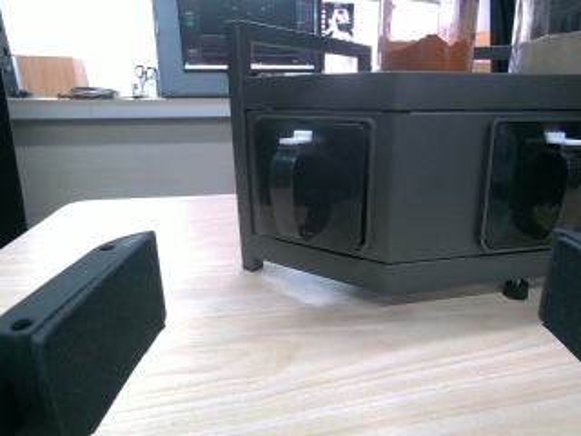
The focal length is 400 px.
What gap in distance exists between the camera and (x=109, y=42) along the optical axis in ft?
10.554

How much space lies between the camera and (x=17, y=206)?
124.2 centimetres

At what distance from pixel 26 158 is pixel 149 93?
55.4cm

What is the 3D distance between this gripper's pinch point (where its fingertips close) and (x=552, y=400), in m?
0.128

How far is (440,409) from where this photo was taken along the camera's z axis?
0.522ft

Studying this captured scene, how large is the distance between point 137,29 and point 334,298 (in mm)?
3511

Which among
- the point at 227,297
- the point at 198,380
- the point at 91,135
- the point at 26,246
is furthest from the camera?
the point at 91,135

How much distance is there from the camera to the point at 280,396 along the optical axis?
170mm

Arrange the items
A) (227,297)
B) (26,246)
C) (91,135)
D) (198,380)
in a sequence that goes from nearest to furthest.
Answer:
(198,380) → (227,297) → (26,246) → (91,135)

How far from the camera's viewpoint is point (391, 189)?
0.211 m

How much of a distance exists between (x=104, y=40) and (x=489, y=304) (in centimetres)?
368.3

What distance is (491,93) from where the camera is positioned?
8.46 inches

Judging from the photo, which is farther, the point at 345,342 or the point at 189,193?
the point at 189,193

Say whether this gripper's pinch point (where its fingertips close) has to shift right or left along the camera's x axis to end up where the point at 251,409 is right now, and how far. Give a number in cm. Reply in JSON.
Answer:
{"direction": "left", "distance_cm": 3.2}

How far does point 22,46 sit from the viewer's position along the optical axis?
3282mm

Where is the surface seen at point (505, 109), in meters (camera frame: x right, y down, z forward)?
(0.125, -0.063, 0.222)

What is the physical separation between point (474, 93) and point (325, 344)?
159 millimetres

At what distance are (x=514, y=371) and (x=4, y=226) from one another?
1.440m

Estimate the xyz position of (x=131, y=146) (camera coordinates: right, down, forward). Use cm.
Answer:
(-59.8, -27.1, 152.5)

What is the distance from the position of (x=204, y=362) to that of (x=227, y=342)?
18 millimetres

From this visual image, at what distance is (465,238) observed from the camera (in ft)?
0.774

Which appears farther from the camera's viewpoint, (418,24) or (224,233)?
(224,233)

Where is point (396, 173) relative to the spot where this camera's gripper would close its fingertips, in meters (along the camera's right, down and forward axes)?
(0.041, -0.032, 0.097)

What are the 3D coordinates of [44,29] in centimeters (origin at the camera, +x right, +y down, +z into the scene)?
(-195.3, -149.7, 323.6)

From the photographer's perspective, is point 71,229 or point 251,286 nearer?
point 251,286

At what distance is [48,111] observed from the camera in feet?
4.691

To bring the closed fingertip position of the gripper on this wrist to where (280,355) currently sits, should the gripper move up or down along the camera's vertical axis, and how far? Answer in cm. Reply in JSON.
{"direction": "down", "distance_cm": 6.1}
